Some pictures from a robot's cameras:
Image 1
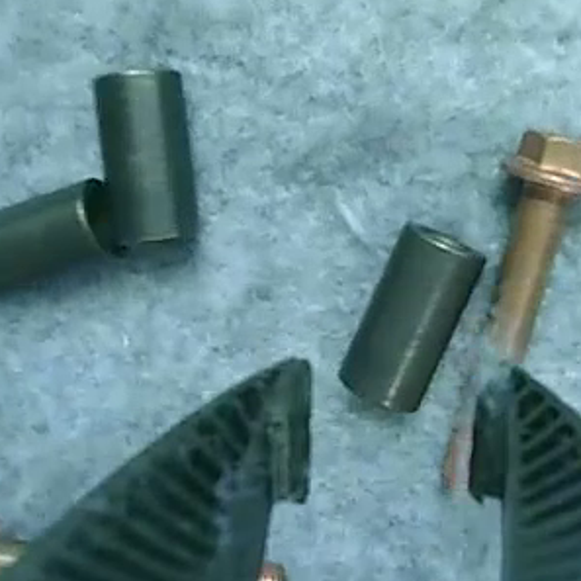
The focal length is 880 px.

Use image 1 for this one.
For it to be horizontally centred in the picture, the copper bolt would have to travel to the left.
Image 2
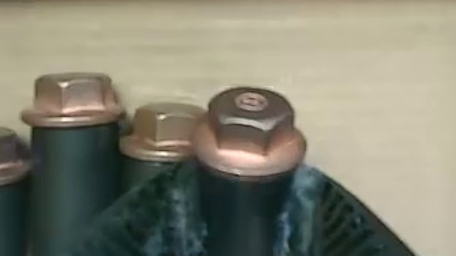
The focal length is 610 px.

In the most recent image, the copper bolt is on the left.
